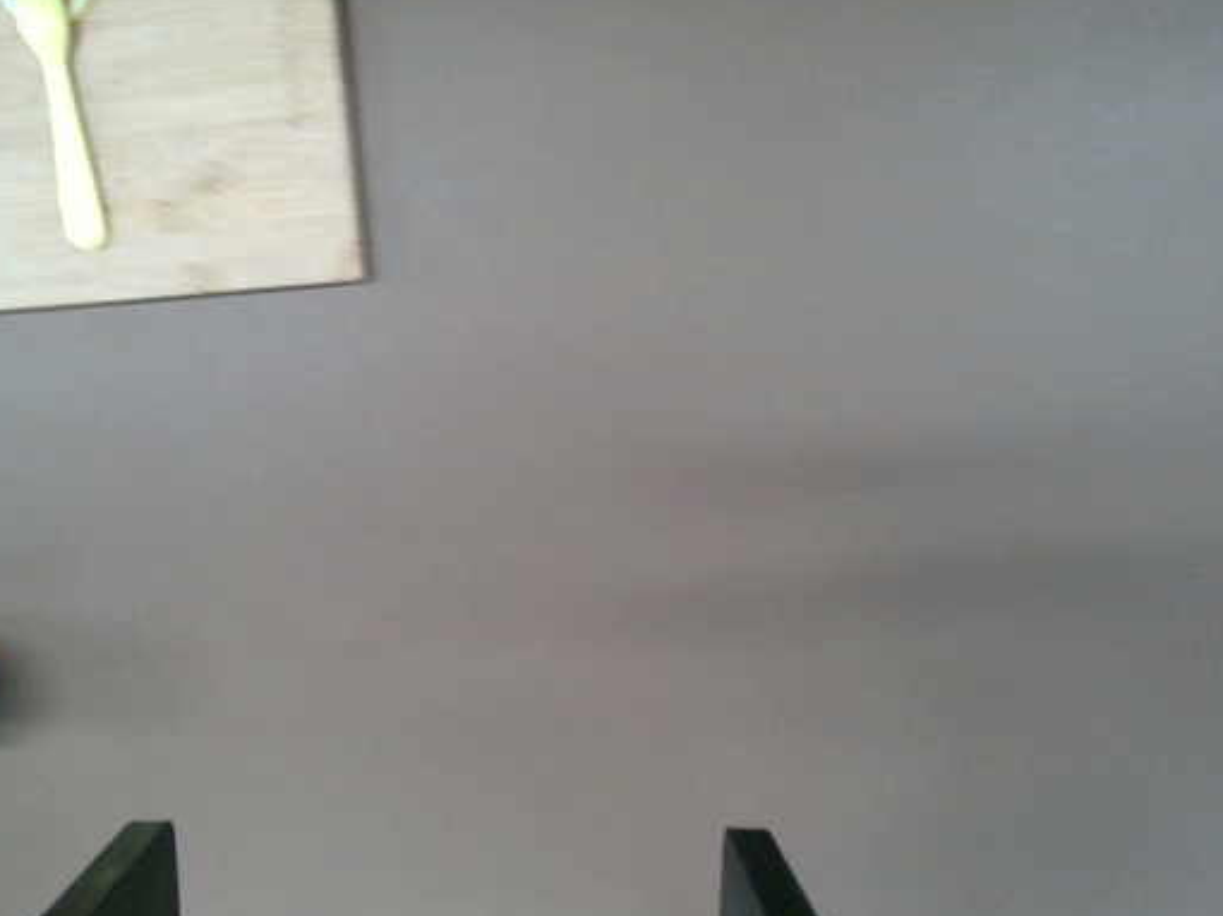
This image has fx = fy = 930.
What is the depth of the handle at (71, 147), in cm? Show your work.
Actual size ≈ 10.2 cm
Edge pixels: (57, 63), (88, 248)
Apparent size = √((88 − 57)² + (248 − 63)²) = 188 px
Depth = focal length × actual size ÷ apparent size = 930 × 10.2 ÷ 188 = 50.5 cm
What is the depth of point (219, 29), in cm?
51.9
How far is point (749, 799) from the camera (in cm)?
61.8
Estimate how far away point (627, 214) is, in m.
0.54
